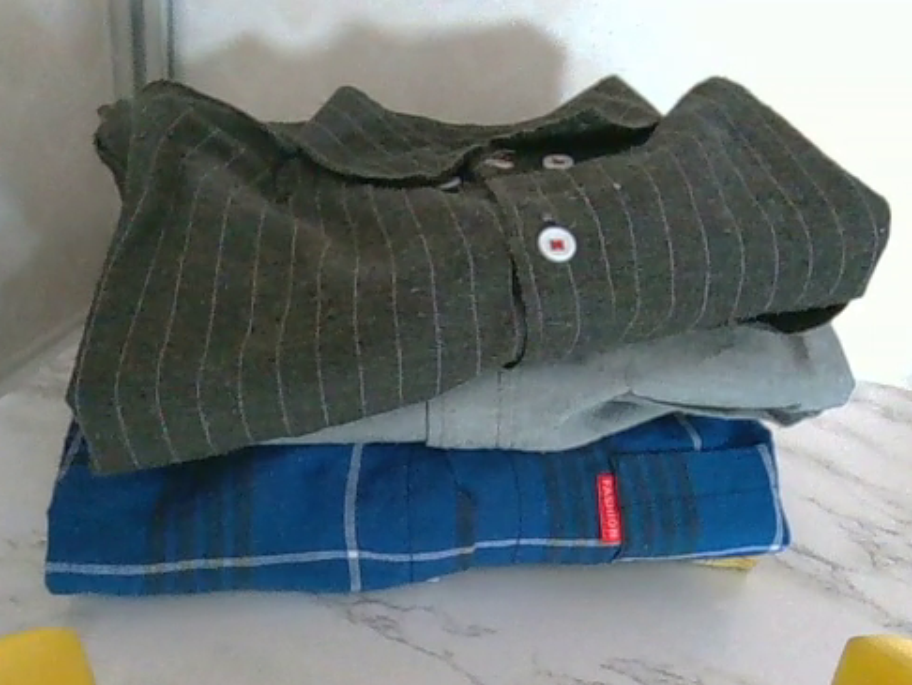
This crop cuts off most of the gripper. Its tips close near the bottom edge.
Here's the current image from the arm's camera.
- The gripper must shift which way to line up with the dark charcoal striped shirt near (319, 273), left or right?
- Left
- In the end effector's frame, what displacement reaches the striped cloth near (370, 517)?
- Left by 0.032m, down by 0.076m, forward by 0.142m
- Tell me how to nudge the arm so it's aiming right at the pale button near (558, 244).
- Right by 0.027m, up by 0.016m
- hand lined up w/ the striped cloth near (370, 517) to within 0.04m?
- No
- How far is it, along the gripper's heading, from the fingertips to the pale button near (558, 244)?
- 0.151m
